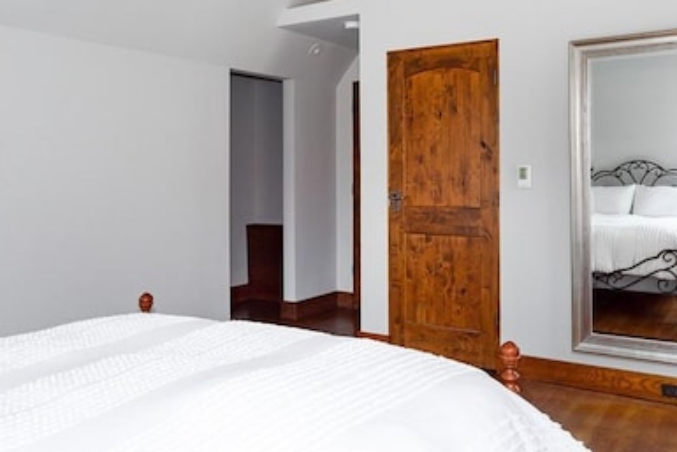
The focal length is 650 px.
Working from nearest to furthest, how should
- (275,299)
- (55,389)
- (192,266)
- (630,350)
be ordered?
(55,389), (630,350), (192,266), (275,299)

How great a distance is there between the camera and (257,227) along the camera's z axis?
5.95m

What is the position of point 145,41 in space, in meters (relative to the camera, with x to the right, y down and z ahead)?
(-1.20, -1.16, 4.12)

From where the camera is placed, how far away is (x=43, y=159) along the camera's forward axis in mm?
3753

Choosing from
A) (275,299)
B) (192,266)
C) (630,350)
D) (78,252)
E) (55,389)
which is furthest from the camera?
(275,299)

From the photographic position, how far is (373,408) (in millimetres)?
1383

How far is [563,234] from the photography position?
350cm

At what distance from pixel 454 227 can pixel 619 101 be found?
1199 millimetres

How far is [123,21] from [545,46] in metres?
2.45

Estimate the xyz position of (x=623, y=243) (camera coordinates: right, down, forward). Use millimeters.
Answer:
(1516, 94, 3355)

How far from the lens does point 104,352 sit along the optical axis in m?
1.86

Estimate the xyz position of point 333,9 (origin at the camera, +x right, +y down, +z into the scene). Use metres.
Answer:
(-0.03, -1.48, 4.38)

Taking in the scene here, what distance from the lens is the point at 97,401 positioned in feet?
4.66

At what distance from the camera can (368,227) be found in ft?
14.0

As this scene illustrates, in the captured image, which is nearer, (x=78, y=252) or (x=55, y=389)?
(x=55, y=389)

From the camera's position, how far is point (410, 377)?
159cm

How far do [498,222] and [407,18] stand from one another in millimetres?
1408

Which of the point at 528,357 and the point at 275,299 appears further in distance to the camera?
the point at 275,299

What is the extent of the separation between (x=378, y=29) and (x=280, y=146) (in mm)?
2211

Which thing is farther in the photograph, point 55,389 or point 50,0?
point 50,0

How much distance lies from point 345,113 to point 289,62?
2.77 feet

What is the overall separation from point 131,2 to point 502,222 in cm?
248

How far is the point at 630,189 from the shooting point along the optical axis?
130 inches
